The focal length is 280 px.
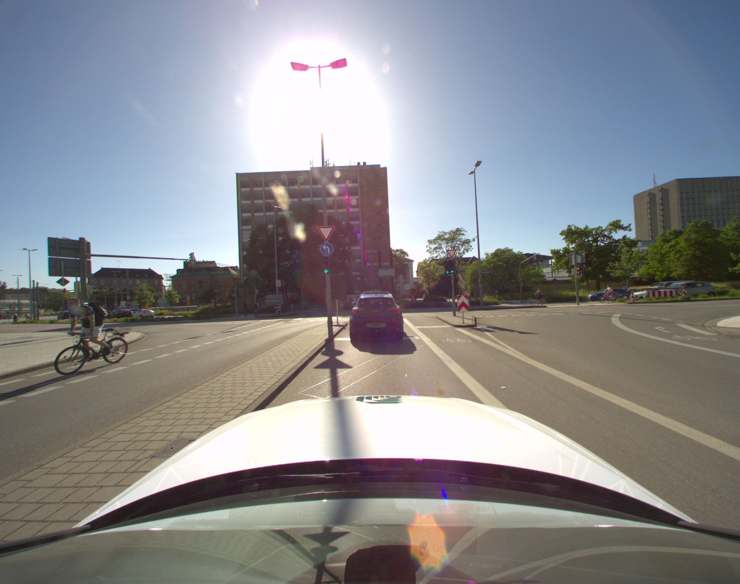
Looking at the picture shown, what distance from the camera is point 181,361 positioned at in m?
6.97

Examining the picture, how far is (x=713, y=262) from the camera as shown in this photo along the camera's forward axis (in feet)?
142

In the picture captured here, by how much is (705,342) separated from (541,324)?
4667 millimetres

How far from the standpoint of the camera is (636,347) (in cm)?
705

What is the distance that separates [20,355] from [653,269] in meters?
66.4

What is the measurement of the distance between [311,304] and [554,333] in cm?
5078

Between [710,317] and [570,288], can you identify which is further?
[570,288]

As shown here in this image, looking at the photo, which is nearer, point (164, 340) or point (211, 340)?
point (211, 340)

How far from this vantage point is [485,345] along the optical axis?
7705 mm

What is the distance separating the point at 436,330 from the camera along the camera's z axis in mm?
10902

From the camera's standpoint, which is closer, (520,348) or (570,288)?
(520,348)

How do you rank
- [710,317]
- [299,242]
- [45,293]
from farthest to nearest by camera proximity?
[45,293] → [299,242] → [710,317]

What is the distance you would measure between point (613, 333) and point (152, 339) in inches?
727

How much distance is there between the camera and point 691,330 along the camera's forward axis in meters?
9.27

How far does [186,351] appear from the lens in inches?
340

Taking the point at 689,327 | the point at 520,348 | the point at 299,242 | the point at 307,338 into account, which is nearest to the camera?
the point at 520,348

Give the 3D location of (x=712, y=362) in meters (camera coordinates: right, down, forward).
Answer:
(6.72, 1.43, 5.51)

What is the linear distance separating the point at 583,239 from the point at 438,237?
2766cm

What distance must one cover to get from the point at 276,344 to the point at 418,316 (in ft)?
35.6

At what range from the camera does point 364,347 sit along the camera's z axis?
8076 millimetres

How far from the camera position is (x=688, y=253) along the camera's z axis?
45.0m

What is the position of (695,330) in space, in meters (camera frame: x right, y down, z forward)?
(10.70, 1.32, 9.27)

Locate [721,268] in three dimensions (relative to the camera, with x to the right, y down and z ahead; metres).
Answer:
(54.31, -3.36, 43.39)
